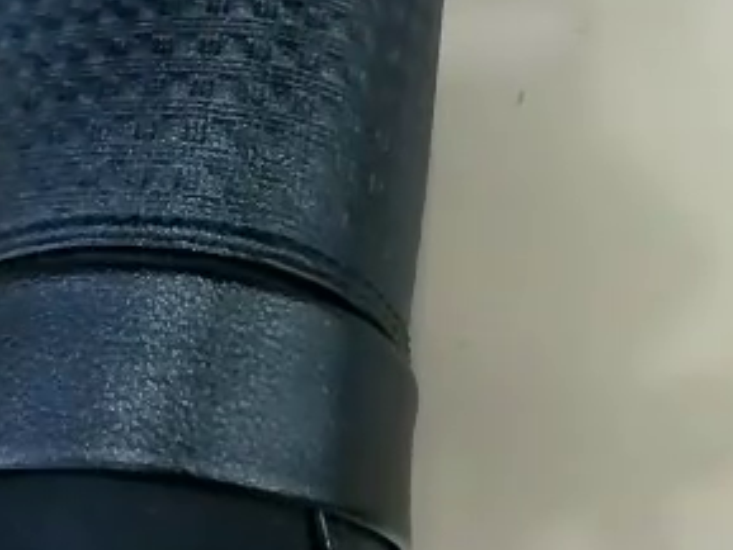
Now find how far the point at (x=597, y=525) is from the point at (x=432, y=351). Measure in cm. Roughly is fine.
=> 6 centimeters
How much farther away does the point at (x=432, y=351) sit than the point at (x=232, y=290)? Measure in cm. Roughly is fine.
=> 8 centimeters
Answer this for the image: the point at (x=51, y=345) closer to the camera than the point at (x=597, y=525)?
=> Yes
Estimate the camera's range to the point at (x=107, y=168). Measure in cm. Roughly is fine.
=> 11 centimeters
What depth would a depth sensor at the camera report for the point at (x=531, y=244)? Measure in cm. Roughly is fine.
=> 18 centimeters
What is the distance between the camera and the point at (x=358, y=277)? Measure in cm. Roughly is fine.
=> 11 centimeters
